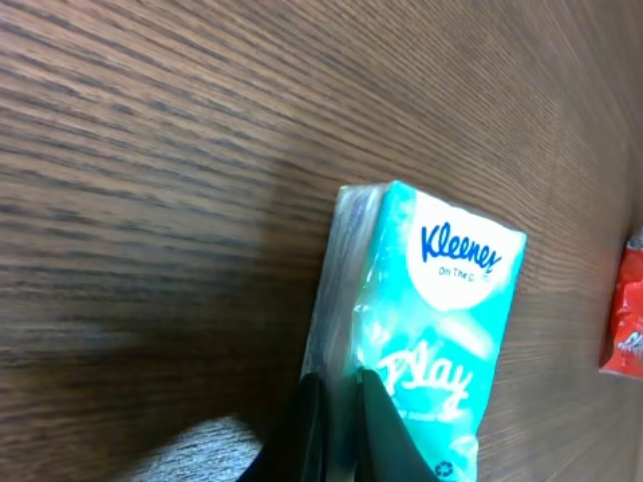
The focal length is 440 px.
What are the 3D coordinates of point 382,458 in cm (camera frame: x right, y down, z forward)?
(0.9, 3.0, 6.0)

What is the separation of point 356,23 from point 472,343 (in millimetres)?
87

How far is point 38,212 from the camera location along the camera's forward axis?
0.068 metres

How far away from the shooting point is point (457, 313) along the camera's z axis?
0.335ft

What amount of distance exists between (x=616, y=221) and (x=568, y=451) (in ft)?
0.588

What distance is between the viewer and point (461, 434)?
0.108 meters

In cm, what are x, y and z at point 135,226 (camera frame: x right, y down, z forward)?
(-3.3, -0.2, 7.9)

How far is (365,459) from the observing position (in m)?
0.062

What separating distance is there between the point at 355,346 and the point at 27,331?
0.057 metres

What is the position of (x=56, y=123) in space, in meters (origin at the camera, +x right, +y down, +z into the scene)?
(-0.041, -0.018, 0.069)

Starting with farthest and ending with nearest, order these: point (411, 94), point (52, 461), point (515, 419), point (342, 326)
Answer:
1. point (515, 419)
2. point (411, 94)
3. point (342, 326)
4. point (52, 461)

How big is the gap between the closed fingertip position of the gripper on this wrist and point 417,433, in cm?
2.3

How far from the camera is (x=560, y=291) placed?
0.248 meters

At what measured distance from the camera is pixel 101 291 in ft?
0.248

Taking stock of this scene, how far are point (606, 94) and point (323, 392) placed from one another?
11.78 inches

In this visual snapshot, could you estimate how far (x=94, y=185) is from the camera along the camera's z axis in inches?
2.89

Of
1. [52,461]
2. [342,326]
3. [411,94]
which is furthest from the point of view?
[411,94]

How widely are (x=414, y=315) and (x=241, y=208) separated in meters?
0.044

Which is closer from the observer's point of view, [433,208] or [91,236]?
[91,236]

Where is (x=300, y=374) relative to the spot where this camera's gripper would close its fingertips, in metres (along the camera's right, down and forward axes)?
(-0.009, -0.001, 0.014)

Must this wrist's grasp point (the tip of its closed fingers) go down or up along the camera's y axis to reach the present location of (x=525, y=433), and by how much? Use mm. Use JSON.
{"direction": "down", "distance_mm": 69}

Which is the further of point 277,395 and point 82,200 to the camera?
point 277,395

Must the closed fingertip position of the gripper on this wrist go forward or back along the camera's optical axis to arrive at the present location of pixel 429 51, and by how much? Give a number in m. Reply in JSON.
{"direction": "forward", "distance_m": 0.041}

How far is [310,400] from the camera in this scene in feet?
0.258

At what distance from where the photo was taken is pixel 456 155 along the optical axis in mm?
153

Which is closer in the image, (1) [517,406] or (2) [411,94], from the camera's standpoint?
(2) [411,94]
